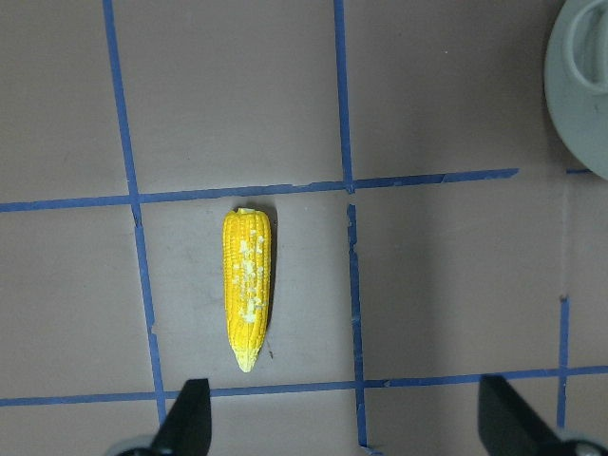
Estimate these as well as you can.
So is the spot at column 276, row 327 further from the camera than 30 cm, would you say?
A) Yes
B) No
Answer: A)
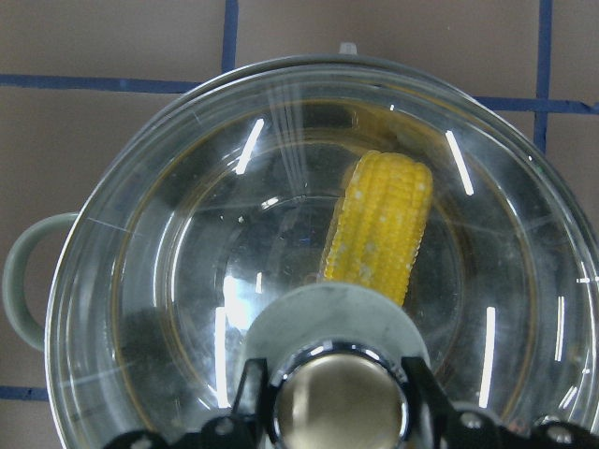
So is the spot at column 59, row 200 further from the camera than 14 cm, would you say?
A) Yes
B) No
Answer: A)
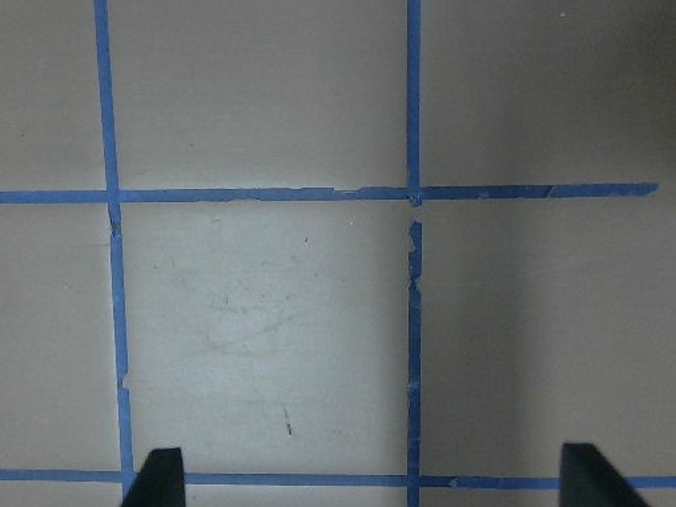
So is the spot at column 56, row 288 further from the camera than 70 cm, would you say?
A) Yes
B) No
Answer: B)
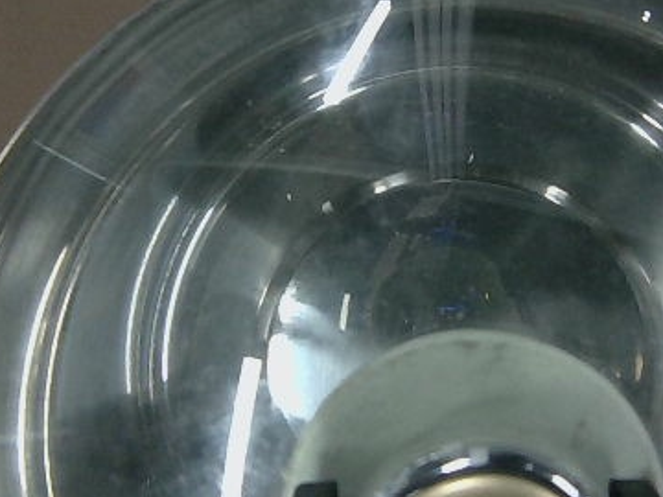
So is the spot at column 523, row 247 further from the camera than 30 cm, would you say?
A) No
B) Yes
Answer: A)
